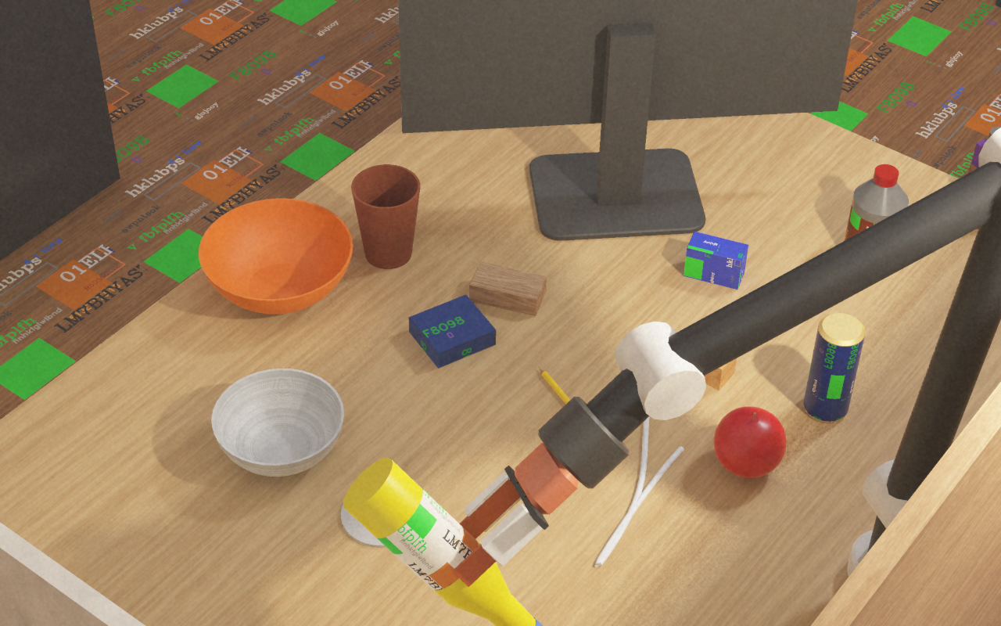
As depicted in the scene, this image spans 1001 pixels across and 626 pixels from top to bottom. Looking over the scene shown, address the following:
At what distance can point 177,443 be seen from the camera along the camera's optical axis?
6.680 feet

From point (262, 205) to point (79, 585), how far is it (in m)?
0.772

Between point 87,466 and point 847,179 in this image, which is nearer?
point 87,466

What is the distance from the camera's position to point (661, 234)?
90.83 inches

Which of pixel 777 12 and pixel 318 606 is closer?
pixel 318 606

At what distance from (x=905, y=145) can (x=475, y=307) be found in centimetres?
173.4

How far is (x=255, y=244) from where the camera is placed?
2255 millimetres

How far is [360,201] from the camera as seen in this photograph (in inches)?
85.71

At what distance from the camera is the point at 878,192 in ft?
7.198

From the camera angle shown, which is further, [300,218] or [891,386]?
[300,218]

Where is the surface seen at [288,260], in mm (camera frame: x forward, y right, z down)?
(2256, -271, -66)

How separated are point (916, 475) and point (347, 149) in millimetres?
2029

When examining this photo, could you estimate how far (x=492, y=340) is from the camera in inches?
84.65

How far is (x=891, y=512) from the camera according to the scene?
1.799 meters

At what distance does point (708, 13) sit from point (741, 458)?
56.8cm

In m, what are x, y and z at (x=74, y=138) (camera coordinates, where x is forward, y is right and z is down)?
(3.352, -0.807, -0.330)

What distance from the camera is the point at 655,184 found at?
236.9cm

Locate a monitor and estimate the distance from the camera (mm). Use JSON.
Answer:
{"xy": [616, 88], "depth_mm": 2203}
